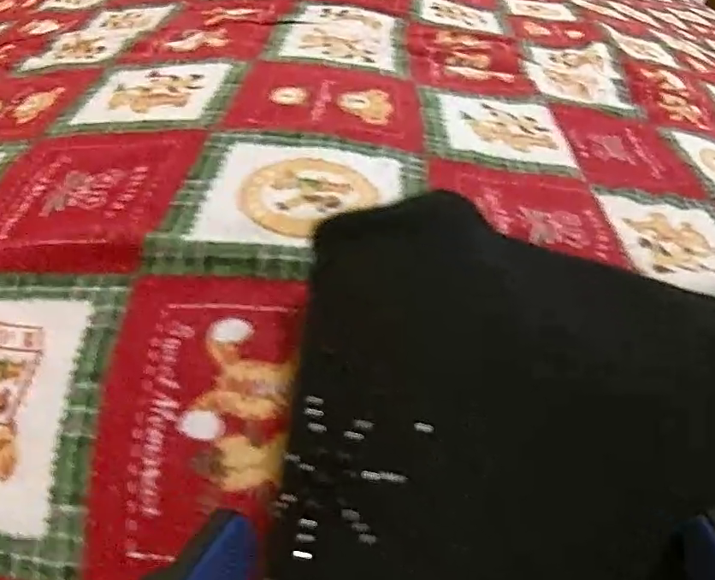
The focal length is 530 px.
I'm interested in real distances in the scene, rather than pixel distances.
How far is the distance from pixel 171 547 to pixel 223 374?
0.159 ft

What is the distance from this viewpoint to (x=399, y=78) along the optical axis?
0.999ft

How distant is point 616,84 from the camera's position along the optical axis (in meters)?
0.359

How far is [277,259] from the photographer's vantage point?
0.170 metres

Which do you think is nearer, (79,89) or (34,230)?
(34,230)

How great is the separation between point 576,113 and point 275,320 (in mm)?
260

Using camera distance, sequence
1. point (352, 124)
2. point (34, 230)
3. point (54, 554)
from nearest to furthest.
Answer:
point (54, 554) → point (34, 230) → point (352, 124)

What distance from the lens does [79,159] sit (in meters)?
0.207

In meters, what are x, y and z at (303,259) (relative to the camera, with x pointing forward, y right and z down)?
(0.171, -0.018, -0.010)

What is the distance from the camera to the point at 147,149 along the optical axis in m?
0.213

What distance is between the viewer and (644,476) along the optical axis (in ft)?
0.350

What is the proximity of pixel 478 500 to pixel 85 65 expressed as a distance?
13.55 inches

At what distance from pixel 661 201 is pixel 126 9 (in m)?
0.447

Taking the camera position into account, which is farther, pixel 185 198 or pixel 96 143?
pixel 96 143

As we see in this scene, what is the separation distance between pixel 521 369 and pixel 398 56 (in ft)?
0.899

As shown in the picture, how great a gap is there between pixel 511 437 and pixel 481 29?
0.421m

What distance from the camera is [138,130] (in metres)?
0.226

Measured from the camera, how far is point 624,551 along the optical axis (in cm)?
9.5

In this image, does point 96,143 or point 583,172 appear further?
point 583,172

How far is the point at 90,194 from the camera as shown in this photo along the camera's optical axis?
189mm

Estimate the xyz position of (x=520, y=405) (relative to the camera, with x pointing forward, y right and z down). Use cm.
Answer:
(12.1, 4.0, 2.8)

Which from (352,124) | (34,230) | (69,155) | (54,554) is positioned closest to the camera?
(54,554)

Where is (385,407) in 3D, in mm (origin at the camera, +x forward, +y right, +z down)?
(121, 6, 28)
